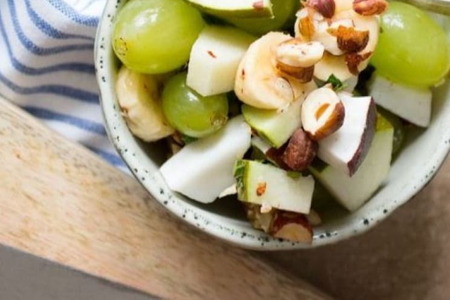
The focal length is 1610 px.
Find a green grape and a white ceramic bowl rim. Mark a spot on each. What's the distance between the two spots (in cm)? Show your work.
Green grape: at (156, 32), depth: about 43.4 cm
White ceramic bowl rim: at (153, 175), depth: about 44.7 cm
Gap across the image: about 4.0 cm
Depth gap = 44.7 - 43.4 = 1.3 cm
Straight-line distance = sqrt(gap across the image^2 + depth gap^2) = sqrt(4.0^2 + 1.3^2) = 4.2 cm
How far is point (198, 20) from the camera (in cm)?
44.3
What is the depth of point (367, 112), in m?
0.432
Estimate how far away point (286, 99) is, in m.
0.430
